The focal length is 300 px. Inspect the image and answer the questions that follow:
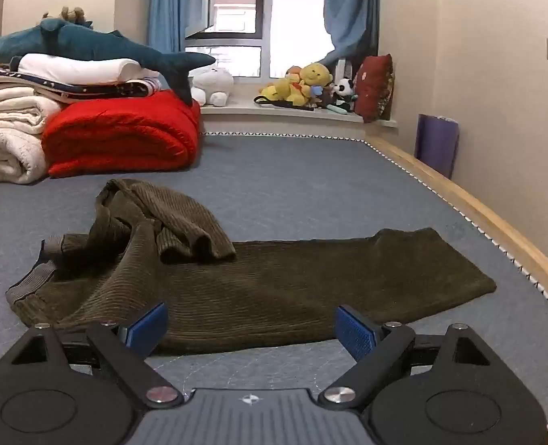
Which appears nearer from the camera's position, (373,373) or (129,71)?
(373,373)

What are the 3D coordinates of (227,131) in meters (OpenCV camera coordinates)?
(-0.223, -0.450, 1.424)

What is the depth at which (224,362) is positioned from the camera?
0.331 m

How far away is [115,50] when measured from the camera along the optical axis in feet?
2.939

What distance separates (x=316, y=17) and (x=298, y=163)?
1.534m

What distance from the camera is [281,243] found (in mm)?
561

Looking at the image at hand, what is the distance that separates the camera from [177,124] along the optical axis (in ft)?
2.952

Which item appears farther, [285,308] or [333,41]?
[333,41]

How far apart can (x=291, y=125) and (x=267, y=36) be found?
3.379ft

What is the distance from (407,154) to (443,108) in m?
0.420

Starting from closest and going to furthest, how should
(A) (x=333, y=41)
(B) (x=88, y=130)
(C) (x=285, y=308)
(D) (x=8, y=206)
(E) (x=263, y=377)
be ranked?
(E) (x=263, y=377) → (C) (x=285, y=308) → (D) (x=8, y=206) → (B) (x=88, y=130) → (A) (x=333, y=41)

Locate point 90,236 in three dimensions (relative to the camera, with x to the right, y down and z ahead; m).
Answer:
(-0.291, 0.019, 0.420)

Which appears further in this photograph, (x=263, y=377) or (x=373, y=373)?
(x=263, y=377)

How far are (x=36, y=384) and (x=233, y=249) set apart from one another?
472mm

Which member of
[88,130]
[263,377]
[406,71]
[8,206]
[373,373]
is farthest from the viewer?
[406,71]

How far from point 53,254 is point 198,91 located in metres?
1.205

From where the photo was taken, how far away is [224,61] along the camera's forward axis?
6.593 feet

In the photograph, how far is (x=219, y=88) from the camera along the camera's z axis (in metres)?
1.375

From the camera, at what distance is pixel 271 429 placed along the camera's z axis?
47 millimetres

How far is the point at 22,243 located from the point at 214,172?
611mm

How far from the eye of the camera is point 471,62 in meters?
1.015

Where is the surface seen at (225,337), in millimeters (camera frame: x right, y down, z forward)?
(-59, 144, 357)

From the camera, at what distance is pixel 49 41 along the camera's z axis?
0.799 meters
